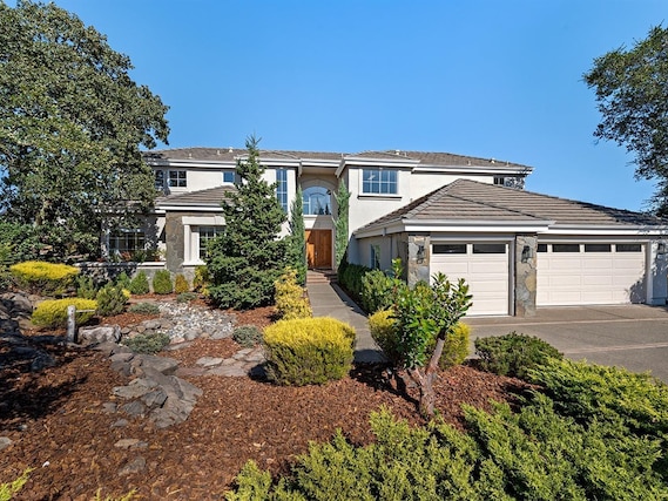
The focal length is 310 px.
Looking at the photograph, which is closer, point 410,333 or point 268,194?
point 410,333

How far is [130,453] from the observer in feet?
10.1

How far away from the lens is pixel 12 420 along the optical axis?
3.40m

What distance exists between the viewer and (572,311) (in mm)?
10327

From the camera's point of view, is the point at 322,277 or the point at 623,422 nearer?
the point at 623,422

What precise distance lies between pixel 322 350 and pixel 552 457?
2.86m

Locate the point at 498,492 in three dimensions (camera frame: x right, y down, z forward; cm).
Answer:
(123, 181, 235)

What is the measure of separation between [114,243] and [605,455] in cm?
1989

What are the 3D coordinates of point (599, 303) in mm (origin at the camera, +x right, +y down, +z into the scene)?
(9536, 1891, 11275)

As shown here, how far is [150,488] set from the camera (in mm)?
2698

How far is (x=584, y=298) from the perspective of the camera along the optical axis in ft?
36.8

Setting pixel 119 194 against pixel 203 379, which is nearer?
pixel 203 379

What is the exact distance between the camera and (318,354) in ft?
15.3

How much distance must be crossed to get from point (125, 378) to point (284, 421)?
2.55 meters

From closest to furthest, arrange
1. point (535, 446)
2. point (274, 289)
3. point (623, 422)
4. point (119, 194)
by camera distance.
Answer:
1. point (535, 446)
2. point (623, 422)
3. point (274, 289)
4. point (119, 194)

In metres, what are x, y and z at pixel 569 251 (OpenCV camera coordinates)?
(8.38, 0.03, 11.13)

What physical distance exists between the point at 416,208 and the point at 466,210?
5.09ft

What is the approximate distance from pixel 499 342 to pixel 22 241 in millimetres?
16700

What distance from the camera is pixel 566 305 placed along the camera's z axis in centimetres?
1110

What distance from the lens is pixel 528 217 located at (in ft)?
31.4

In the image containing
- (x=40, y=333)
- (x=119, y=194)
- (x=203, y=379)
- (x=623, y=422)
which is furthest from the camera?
(x=119, y=194)

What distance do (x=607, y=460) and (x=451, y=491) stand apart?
1.53 metres

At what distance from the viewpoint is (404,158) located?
1592cm
